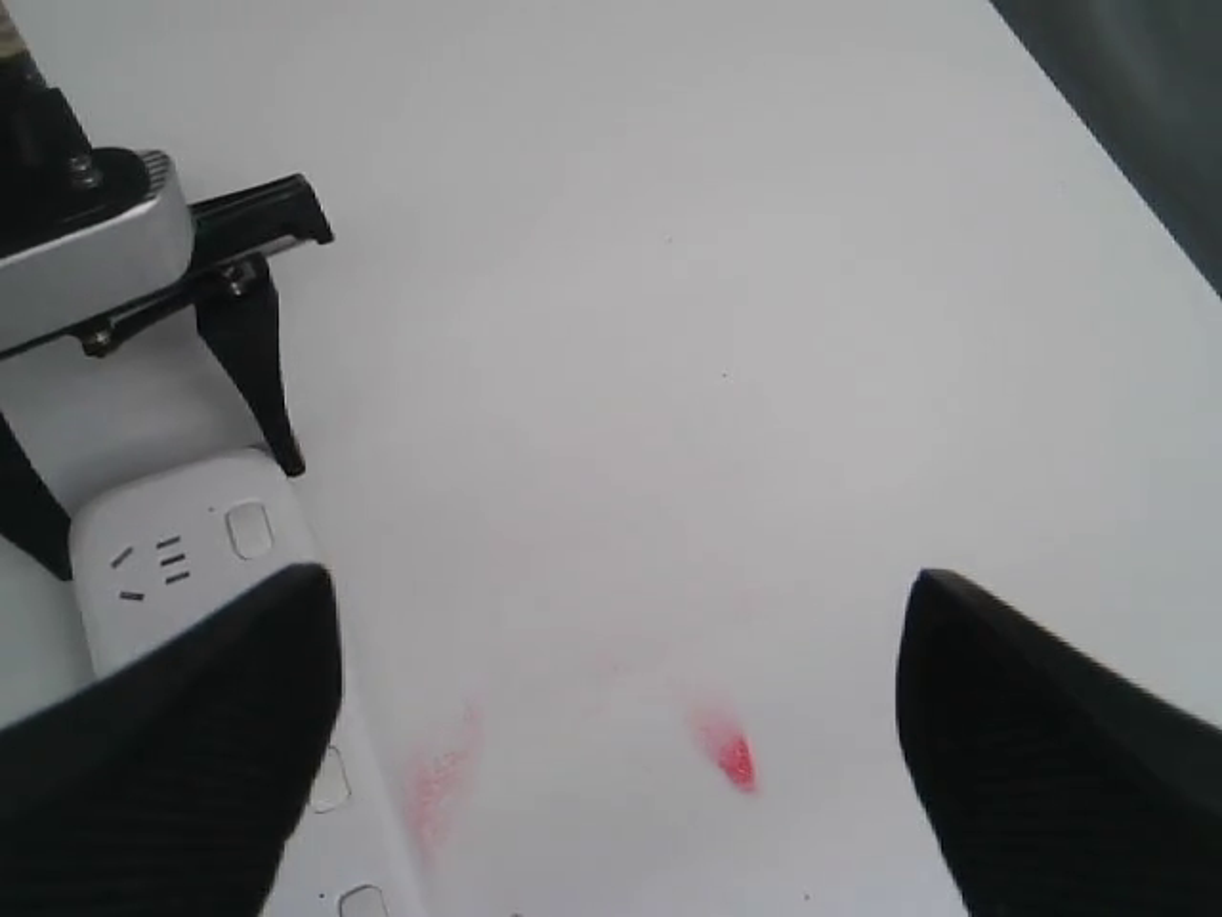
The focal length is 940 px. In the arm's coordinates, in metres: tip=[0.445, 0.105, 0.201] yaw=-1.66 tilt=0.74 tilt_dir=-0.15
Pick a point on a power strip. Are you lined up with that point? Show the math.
Power strip: at (176, 543)
Spot straight below the gripper: (559, 753)
Offset right in the picture ≈ -0.128 m
Offset up in the picture ≈ 0.063 m
Picture right, in the arm's axes = (cos(yaw), sin(yaw)) = (cos(-1.66), sin(-1.66)) = (-0.089, -0.996)
Picture up, in the arm's axes = (-sin(yaw), cos(yaw)) = (0.996, -0.089)
Move = offset right * picture right + offset up * picture up = -0.128 * (-0.089, -0.996) + 0.063 * (0.996, -0.089) = (0.074, 0.122) m
Target = tip + move = (0.445, 0.105) + (0.074, 0.122) = (0.519, 0.227) m
Distance to move = sqrt(0.074^2 + 0.122^2) = 0.143 m
Lined up (within 0.02 m)? 0.143 >= 0.02, so no
